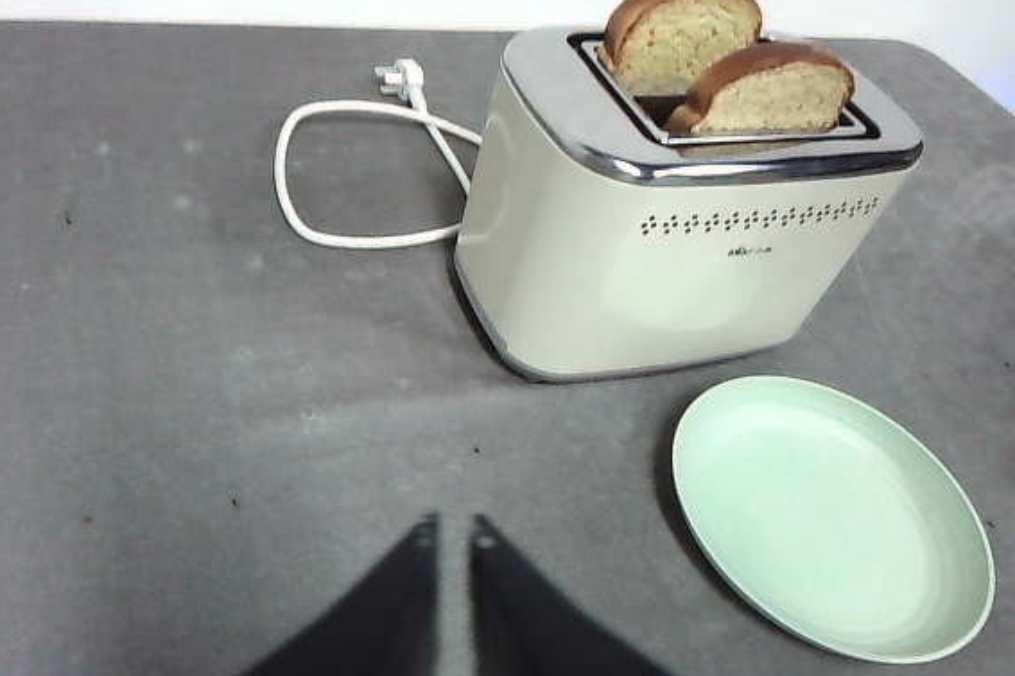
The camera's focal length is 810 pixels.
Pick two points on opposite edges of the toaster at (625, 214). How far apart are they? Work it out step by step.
Actual size ≈ 24.4 cm
Opposite edges: (470, 191), (854, 250)
Size in the image = √((854 - 470)² + (250 - 191)²) = 389 px
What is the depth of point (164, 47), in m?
0.728
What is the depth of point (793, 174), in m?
0.437
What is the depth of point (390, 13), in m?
0.834
